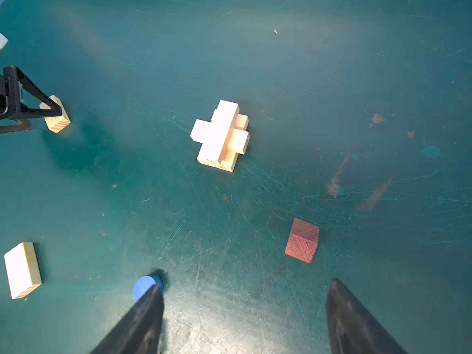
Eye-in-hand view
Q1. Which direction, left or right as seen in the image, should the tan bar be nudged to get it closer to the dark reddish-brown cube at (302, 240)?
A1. Right

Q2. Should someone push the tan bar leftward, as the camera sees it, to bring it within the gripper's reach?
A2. No

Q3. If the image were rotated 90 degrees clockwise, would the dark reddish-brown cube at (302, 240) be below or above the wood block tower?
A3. Below

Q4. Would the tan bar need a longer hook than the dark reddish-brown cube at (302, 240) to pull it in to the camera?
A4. Yes

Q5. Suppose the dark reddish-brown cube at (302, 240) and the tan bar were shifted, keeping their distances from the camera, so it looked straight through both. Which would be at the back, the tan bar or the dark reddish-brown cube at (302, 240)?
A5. The tan bar

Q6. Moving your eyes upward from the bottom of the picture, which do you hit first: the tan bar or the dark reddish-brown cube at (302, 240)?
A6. The dark reddish-brown cube

